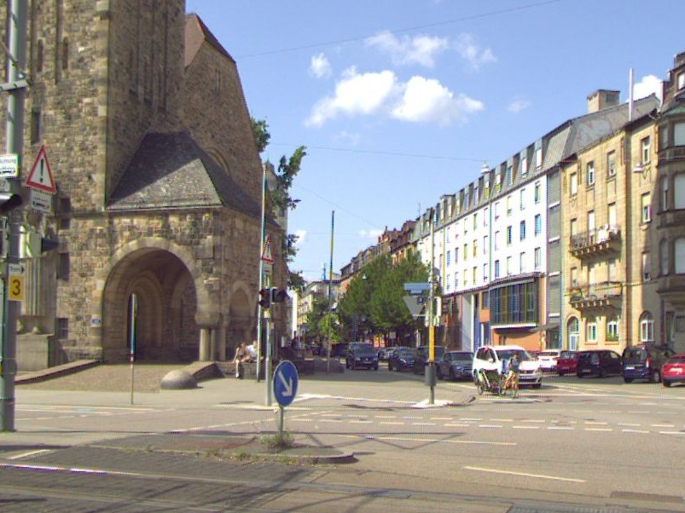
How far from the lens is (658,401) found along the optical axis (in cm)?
2317

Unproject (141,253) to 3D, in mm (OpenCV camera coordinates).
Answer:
(-8985, -113, 37528)

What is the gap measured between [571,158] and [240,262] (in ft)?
121

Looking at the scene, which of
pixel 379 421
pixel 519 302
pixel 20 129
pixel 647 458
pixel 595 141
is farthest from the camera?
pixel 519 302

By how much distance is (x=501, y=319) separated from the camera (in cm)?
7717

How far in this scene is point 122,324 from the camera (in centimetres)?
3717

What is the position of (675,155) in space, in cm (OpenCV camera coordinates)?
(1916, -557, 4891)

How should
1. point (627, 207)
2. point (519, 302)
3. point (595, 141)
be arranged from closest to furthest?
point (627, 207) → point (595, 141) → point (519, 302)

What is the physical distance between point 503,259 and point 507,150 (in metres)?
9.90

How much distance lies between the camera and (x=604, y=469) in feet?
31.6

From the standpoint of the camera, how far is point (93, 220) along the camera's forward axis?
35.6 m

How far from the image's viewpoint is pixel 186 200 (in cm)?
3440

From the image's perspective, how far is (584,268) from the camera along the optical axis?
61.3 meters

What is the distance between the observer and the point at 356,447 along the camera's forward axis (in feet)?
36.7

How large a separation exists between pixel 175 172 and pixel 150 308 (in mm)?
7355

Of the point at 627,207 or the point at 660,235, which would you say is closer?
the point at 660,235

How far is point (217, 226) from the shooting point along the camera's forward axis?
3420cm

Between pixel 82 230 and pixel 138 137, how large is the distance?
17.3 feet

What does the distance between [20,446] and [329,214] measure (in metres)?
31.8

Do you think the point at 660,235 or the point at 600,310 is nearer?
the point at 660,235

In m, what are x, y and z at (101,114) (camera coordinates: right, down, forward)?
(-10.25, -5.76, 36.02)

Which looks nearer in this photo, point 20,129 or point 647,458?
point 647,458

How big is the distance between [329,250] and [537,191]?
115 ft
